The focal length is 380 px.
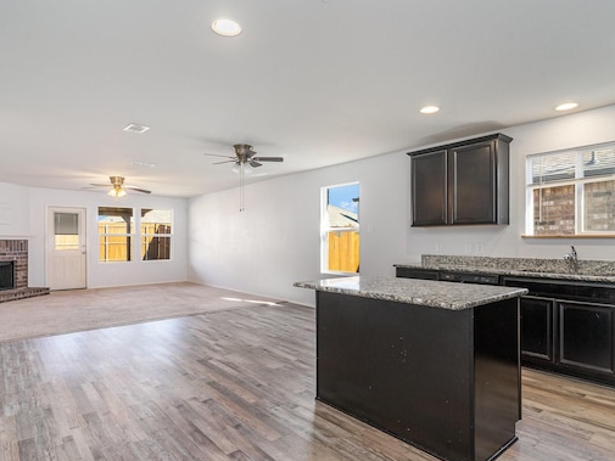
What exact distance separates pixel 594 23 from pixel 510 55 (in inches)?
19.2

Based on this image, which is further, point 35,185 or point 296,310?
point 35,185

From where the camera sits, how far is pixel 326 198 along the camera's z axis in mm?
6782

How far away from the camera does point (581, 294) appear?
3.30 metres

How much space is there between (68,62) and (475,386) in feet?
11.0

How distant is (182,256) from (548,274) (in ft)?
31.4

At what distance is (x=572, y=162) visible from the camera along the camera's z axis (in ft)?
13.0

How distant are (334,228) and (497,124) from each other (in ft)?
10.1

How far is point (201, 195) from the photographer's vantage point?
410 inches

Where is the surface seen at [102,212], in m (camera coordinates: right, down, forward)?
(-5.25, -0.46, 9.86)

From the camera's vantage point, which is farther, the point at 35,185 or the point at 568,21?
the point at 35,185

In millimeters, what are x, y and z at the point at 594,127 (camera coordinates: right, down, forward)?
(2781, -999, 3752)

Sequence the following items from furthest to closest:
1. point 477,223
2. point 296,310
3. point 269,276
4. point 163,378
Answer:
point 269,276 > point 296,310 > point 477,223 > point 163,378

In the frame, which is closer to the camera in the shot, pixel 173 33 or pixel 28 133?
pixel 173 33

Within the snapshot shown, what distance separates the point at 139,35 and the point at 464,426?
116 inches

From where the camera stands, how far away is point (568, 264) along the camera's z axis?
3.81m

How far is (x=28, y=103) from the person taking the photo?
3.52m

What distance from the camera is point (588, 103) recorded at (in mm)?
3609

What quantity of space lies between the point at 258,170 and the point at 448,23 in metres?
4.80

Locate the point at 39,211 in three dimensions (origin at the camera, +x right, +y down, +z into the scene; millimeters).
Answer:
(-6211, -446, 8908)

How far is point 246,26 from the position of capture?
7.55 ft

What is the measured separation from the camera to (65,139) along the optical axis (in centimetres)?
473

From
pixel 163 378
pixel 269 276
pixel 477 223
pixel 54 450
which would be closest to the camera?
pixel 54 450
